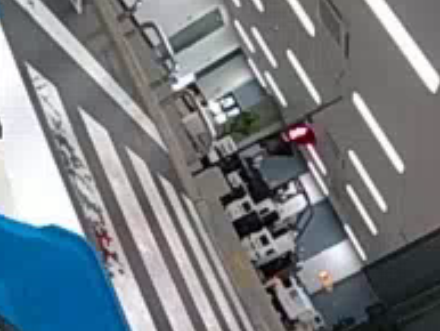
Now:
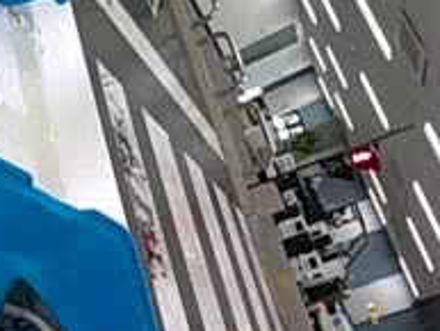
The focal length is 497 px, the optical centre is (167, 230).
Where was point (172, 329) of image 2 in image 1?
[137, 325]
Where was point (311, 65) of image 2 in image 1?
[239, 46]
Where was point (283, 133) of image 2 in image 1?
[220, 117]
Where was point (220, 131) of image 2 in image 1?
[158, 121]
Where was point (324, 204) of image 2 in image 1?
[268, 181]
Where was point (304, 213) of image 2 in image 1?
[250, 193]
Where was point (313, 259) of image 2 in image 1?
[264, 236]
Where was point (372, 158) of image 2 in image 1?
[308, 132]
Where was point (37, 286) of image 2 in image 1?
[4, 311]
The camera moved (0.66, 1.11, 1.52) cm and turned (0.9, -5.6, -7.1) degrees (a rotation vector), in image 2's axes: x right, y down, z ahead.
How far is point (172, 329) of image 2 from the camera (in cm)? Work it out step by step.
Match in image 1: (137, 325)
Lens distortion: small
Without the rotation = (137, 325) rotated by (-0.9, 5.6, 7.1) degrees = (173, 331)
Shift in y = 331 − 329 = 2 px, too small to triangulate
Depth ≈ 286.1 cm
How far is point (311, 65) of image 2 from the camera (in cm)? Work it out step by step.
Match in image 1: (239, 46)
Lens distortion: small
Without the rotation = (239, 46) rotated by (-0.9, 5.6, 7.1) degrees = (311, 64)
Shift in y = 64 − 65 = -1 px, too small to triangulate
Depth ≈ 734.0 cm
